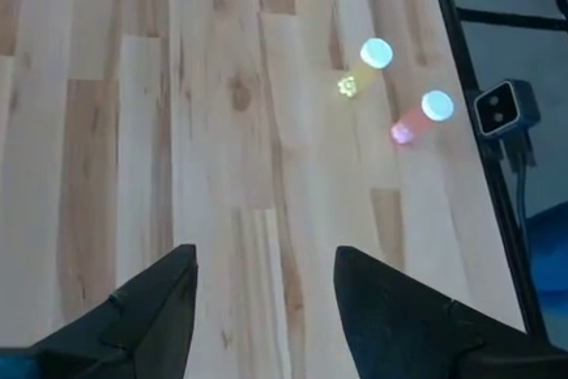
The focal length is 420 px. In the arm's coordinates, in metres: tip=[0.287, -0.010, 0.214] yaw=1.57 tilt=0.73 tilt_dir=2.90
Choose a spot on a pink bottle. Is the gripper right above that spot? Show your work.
Pink bottle: at (436, 109)
Spot straight below the gripper: (187, 323)
Gap right in the image ≈ 0.203 m
Gap up in the image ≈ 0.174 m
Image right, in the arm's axes = (cos(yaw), sin(yaw)) = (cos(1.57), sin(1.57)) = (0.001, 1.000)
Image up, in the arm's axes = (-sin(yaw), cos(yaw)) = (-1.000, 0.001)
Move = gap right * image right + gap up * image up = 0.203 * (0.001, 1.000) + 0.174 * (-1.000, 0.001) = (-0.174, 0.203) m
New position = tip + move = (0.287, -0.010) + (-0.174, 0.203) = (0.113, 0.193) m
Distance to move = sqrt((-0.174)^2 + 0.203^2) = 0.267 m
Lined up (within 0.02 m)? 0.267 >= 0.02, so no
